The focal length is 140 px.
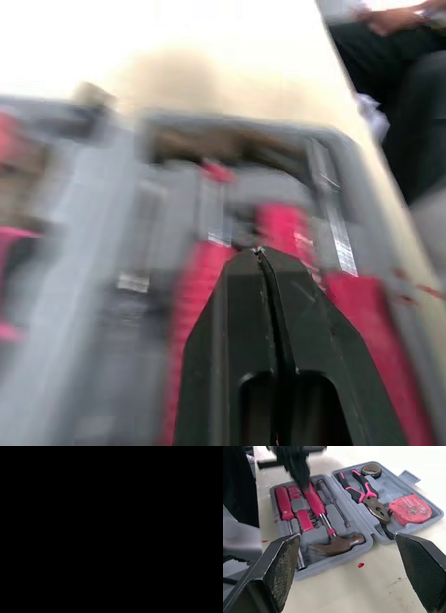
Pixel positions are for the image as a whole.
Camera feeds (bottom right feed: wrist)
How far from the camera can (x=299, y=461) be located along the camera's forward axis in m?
0.219

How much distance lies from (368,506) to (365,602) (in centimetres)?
14.3

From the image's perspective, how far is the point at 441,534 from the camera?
202 mm

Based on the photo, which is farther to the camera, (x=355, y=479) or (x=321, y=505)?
(x=355, y=479)

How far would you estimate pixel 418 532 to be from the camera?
203 millimetres

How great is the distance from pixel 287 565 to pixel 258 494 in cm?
26.5

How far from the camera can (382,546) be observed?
193 mm

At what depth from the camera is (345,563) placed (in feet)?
0.586

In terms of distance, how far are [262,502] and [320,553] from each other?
0.174m

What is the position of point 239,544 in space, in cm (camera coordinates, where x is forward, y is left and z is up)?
(31.8, 22.6, -3.6)

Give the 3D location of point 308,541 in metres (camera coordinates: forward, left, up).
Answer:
(0.192, 0.037, -0.017)

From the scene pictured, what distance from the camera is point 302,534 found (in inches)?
7.81

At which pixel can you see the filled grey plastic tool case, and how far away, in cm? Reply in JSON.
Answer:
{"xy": [324, 563], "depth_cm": 16.5}

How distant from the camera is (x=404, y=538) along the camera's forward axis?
0.089 meters

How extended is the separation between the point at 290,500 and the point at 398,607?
227 millimetres

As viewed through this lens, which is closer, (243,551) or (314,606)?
(314,606)

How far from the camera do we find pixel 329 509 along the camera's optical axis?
8.89 inches
